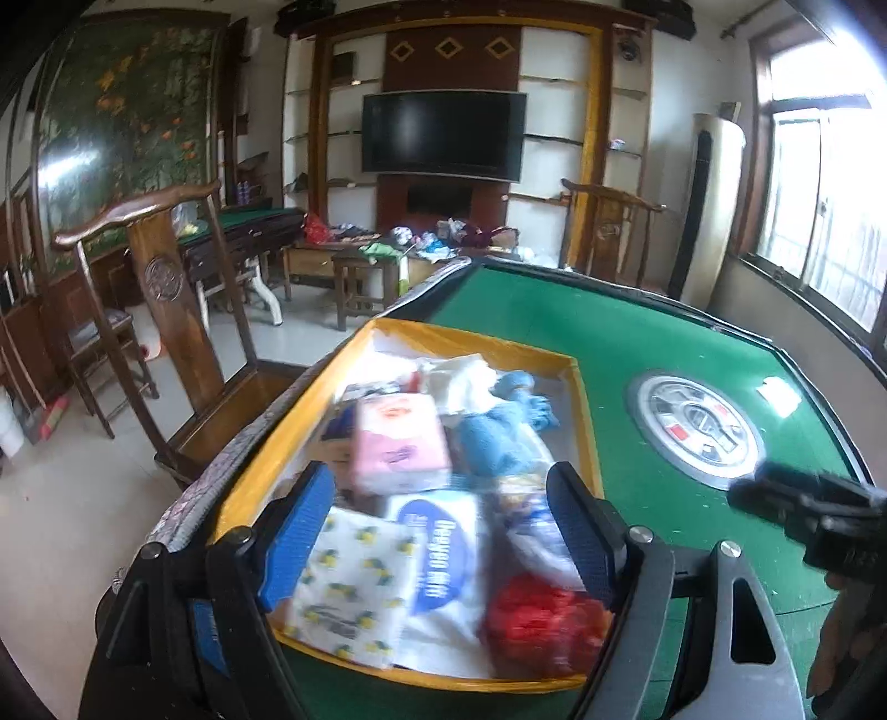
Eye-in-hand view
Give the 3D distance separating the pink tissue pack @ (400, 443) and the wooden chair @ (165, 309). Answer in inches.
roughly 25.3 inches

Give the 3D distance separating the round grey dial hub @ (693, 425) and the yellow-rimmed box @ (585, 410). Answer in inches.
roughly 7.2 inches

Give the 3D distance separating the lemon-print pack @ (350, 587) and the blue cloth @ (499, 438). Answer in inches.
roughly 4.9 inches

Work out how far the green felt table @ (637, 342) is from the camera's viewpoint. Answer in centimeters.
roughly 48.0 centimeters

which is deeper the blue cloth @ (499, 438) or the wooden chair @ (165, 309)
the wooden chair

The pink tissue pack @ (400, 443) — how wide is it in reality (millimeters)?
roughly 57 millimeters

